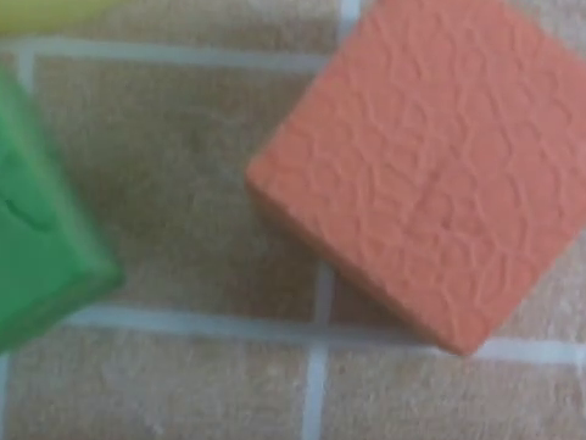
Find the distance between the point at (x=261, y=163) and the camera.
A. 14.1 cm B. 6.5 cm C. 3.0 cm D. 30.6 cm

A.

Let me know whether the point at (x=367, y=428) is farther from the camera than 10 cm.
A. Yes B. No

A.

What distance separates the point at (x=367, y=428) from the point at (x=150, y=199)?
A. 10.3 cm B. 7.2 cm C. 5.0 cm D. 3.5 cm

C.

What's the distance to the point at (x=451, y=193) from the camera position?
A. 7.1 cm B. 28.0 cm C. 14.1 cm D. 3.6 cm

C.

